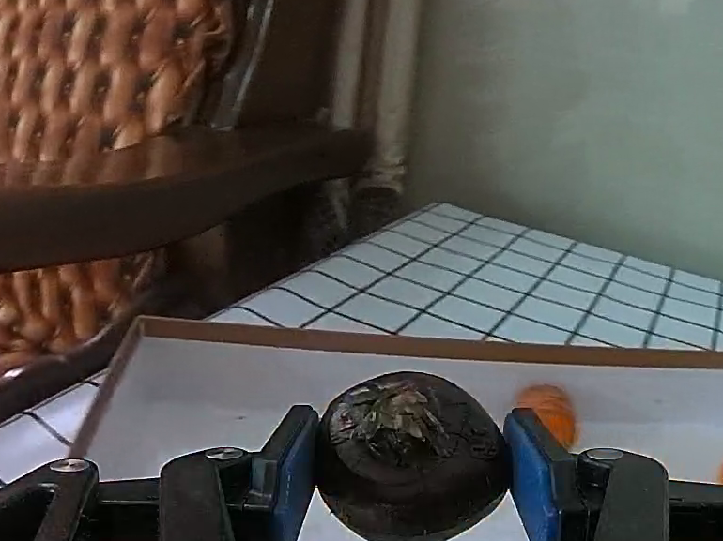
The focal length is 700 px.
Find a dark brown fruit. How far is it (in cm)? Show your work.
Position in the image: (411, 459)
Endpoints: (369, 380), (448, 537)
Apparent span = sqrt((448 - 369)^2 + (537 - 380)^2) = 176 px
Real span ≈ 3.4 cm
Depth = focal length * real span / apparent span = 700 * 3.4 / 176 = 13.5 cm
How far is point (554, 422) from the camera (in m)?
0.32
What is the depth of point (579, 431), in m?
0.33
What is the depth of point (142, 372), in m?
0.30
